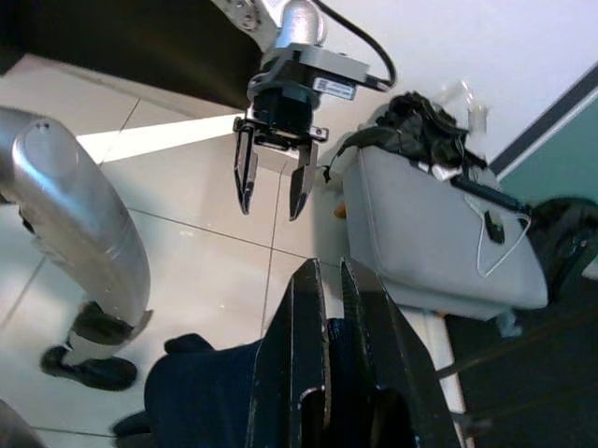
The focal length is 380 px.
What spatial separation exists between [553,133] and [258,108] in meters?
1.170

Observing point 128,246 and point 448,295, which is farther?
point 448,295

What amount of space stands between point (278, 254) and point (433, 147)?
545mm

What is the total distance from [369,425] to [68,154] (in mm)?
384

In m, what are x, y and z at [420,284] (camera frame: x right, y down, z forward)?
(0.288, 0.157, 0.886)

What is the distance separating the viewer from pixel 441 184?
1.059 meters

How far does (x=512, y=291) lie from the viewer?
92.4cm

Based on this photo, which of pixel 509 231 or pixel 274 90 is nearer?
pixel 274 90

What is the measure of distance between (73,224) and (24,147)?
0.274ft

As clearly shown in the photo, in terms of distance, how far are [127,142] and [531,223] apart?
127.7 centimetres

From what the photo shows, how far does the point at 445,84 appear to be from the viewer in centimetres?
107.1

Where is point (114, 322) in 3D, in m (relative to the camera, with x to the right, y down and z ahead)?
(-0.259, 0.146, 0.520)

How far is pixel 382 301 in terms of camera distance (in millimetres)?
83

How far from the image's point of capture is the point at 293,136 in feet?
1.180

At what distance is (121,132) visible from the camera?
1.204m

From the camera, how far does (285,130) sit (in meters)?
0.350

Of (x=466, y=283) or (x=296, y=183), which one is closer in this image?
(x=296, y=183)

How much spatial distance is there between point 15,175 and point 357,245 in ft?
2.496

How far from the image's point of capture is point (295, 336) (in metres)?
0.072

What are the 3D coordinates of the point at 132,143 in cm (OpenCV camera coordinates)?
(-53.5, -23.9, 119.4)

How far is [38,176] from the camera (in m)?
0.333
